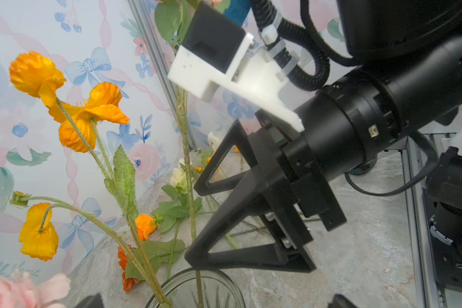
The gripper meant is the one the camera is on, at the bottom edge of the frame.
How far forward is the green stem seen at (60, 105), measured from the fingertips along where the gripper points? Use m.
0.148 meters
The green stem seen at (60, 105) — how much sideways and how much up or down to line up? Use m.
left: 0.137 meters, up: 0.043 meters
